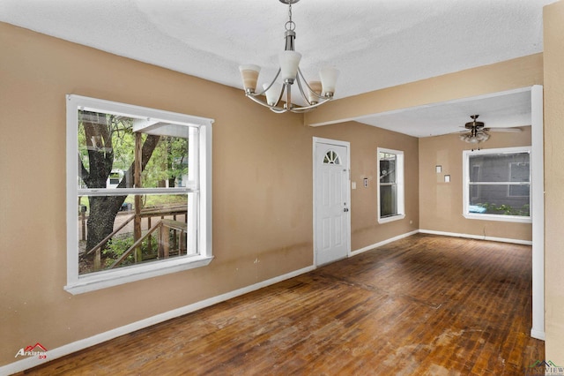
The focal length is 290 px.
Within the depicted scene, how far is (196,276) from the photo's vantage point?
3217 mm

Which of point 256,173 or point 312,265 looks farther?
point 312,265

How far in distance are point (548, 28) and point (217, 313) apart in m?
3.58

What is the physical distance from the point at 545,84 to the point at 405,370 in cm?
217

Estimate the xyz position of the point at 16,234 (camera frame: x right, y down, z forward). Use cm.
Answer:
(-199, 35, 220)

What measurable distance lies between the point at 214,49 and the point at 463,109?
402 centimetres

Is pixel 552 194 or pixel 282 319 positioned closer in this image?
pixel 552 194

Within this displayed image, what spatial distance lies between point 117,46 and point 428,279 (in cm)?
457

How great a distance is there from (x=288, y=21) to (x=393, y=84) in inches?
77.2

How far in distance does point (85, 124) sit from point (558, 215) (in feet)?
11.9

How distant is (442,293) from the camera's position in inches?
142

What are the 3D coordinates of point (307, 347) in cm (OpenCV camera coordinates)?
(22, 134, 246)

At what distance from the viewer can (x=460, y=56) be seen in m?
2.72

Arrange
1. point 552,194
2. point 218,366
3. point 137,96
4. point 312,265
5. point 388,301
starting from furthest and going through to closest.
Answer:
point 312,265 → point 388,301 → point 137,96 → point 218,366 → point 552,194

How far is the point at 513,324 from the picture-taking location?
2.82 meters

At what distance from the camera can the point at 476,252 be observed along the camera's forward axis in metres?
5.55

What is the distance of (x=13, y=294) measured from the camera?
218 cm

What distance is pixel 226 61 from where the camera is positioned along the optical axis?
9.23 ft

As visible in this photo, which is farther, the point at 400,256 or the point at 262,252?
the point at 400,256

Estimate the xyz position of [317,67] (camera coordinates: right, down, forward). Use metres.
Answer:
(0.36, -1.20, 2.92)

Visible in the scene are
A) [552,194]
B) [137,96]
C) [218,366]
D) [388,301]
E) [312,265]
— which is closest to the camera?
[552,194]

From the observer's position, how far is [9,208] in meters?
2.17

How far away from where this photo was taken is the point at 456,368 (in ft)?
7.10
